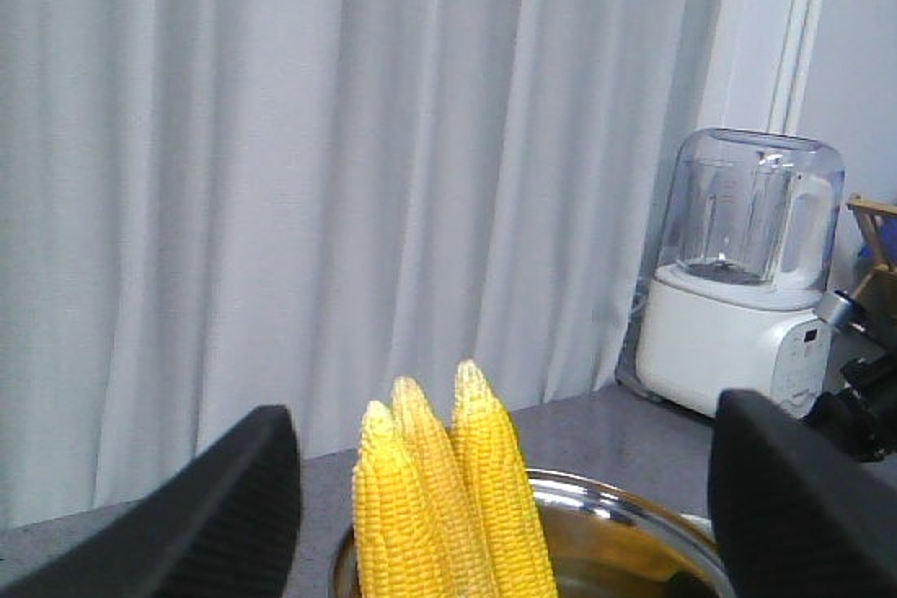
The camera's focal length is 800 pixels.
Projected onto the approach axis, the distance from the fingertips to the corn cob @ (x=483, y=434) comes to 32.4 cm.
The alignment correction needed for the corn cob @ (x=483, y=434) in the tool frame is 0.4 cm to the left and 21.9 cm down.
